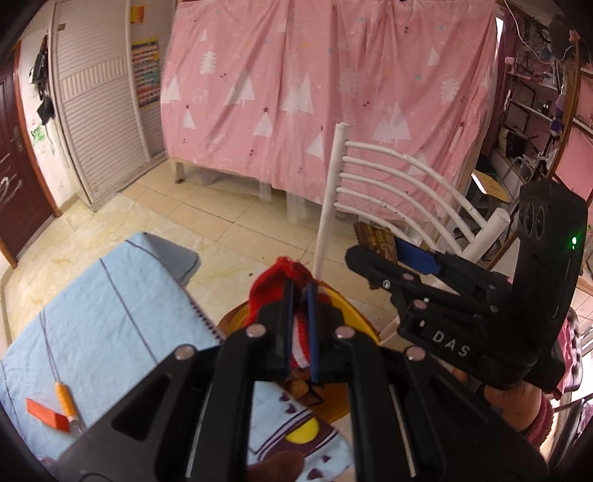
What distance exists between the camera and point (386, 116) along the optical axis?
100.0 cm

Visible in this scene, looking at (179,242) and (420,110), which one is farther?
(179,242)

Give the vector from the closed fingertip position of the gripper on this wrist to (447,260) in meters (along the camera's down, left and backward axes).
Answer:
(-0.013, -0.121, -0.027)

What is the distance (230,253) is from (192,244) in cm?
26.3

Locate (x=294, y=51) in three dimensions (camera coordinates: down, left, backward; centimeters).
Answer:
(-94.9, 2.6, -90.6)

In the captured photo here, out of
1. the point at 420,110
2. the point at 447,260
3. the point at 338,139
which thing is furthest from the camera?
the point at 420,110

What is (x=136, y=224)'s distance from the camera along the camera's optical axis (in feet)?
4.441

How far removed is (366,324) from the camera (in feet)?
1.096

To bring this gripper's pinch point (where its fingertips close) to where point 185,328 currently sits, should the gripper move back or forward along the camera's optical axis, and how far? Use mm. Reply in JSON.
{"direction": "forward", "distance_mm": 78}

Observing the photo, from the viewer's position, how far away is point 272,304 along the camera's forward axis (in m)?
0.097

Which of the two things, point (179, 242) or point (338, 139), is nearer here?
point (338, 139)

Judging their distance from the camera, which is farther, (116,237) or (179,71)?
(116,237)

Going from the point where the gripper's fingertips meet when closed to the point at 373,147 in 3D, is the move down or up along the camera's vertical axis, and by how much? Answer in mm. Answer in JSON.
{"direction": "up", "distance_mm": 200}

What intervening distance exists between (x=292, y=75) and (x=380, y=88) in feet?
1.515

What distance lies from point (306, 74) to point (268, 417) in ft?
4.166

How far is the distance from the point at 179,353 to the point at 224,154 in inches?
57.51

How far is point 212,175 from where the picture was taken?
5.554 feet

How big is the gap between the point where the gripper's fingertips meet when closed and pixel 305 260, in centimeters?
112.7

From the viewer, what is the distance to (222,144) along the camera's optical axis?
1312mm

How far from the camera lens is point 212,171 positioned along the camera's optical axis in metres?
1.696

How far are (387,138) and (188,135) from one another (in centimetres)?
128.5

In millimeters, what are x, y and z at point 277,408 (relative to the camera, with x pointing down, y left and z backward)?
(157, 20, -162)

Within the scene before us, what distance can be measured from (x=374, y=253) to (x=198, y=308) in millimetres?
201

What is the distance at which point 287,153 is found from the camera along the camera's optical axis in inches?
46.71

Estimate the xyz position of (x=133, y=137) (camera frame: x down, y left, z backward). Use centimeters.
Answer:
(-90.9, 155.1, -157.3)

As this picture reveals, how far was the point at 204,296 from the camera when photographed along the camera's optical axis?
3.432 ft

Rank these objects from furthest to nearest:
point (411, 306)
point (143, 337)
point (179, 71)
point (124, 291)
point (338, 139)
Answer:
point (179, 71) → point (338, 139) → point (124, 291) → point (143, 337) → point (411, 306)
